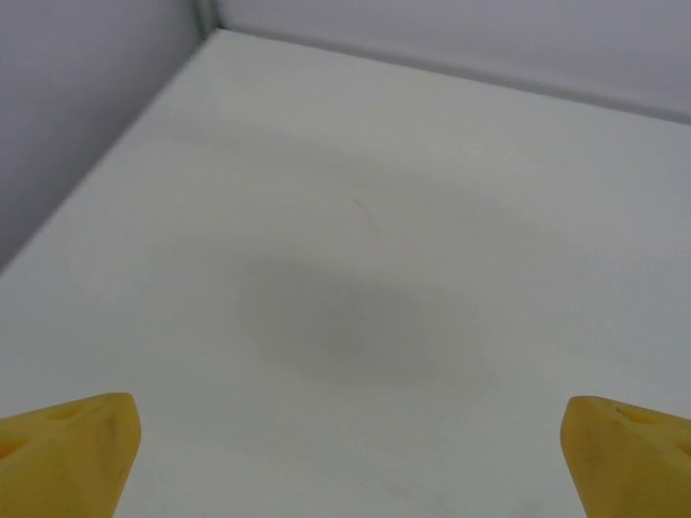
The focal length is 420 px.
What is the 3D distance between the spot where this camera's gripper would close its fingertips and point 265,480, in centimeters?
17.5

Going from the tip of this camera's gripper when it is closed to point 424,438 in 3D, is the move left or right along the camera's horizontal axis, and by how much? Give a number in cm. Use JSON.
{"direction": "right", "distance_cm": 4.7}

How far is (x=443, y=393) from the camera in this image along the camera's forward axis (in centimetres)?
26.4

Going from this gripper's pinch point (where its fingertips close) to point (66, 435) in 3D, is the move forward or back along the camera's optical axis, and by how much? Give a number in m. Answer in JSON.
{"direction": "back", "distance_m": 0.021}

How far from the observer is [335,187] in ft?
1.16

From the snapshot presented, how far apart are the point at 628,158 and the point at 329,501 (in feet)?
1.23

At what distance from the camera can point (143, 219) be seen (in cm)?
33.3

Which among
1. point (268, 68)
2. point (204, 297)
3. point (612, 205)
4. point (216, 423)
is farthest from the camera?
point (268, 68)

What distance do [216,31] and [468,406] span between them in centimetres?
46.4

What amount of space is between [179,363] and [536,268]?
0.26m

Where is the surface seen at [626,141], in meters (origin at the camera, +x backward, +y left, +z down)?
(-0.387, -0.263, -0.108)

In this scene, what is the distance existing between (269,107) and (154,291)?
0.21 metres

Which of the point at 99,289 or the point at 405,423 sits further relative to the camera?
the point at 99,289

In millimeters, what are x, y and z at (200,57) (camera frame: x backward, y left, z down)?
(-447, 151, -214)

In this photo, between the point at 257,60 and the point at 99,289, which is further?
the point at 257,60

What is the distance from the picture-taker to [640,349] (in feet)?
0.92

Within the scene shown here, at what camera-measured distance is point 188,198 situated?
1.132 feet

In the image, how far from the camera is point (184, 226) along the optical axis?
33.0 cm

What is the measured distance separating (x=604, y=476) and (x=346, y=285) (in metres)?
0.23

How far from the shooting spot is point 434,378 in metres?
0.27

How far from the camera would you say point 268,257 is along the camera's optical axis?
1.035 ft

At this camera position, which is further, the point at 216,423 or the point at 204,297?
the point at 204,297

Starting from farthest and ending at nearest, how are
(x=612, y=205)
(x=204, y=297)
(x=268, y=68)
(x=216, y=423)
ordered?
(x=268, y=68) → (x=612, y=205) → (x=204, y=297) → (x=216, y=423)

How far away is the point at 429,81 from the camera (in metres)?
0.43

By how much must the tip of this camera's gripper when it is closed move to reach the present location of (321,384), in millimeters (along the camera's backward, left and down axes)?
(-173, 15, 44)

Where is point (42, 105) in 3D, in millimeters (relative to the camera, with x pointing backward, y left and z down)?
(-323, 231, -119)

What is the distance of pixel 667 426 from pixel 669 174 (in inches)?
15.13
